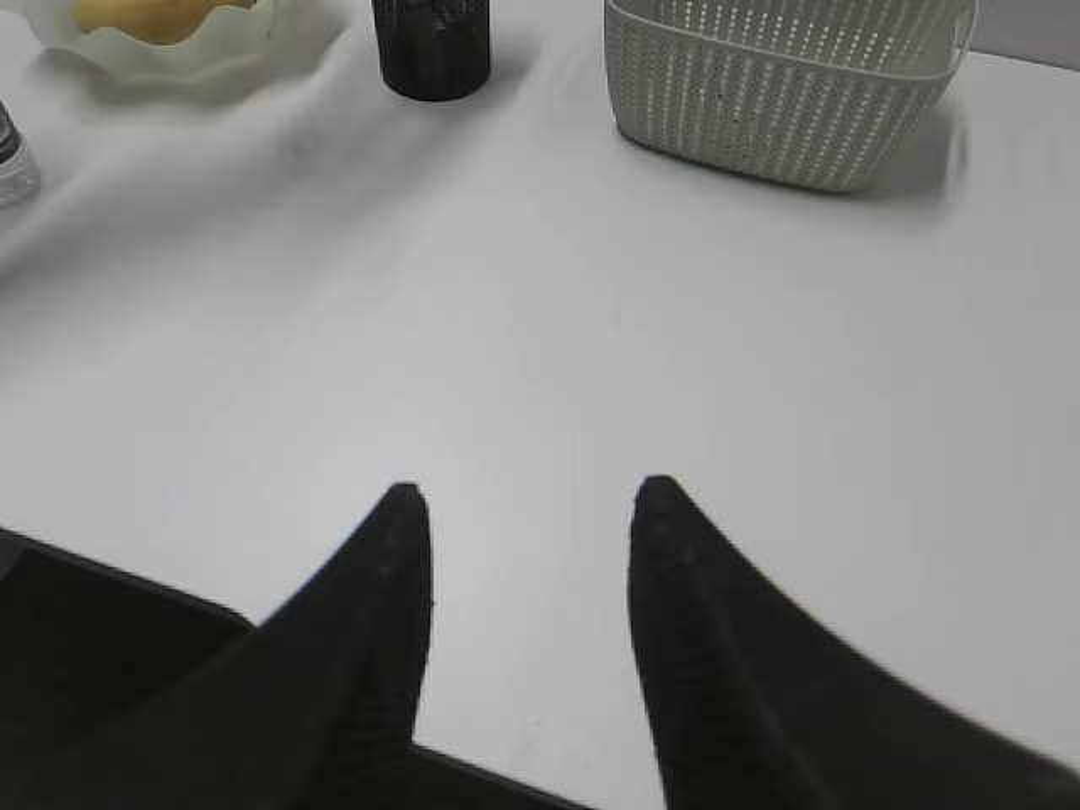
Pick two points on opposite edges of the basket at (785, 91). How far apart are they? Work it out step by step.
Physical size ~ 18.3 cm
Edge pixels: (610, 96), (940, 96)
Size in pixels = 940 - 610 = 330 px
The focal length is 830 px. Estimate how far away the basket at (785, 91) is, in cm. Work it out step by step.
Depth = focal length * physical size / size in pixels = 830 * 18.3 / 330 = 46.0 cm
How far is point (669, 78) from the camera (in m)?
0.469
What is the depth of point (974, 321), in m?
0.436
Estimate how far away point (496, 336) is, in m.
0.424
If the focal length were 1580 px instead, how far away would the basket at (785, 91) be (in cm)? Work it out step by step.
Depth = focal length * physical size / size in pixels = 1580 * 18.3 / 330 = 87.6 cm
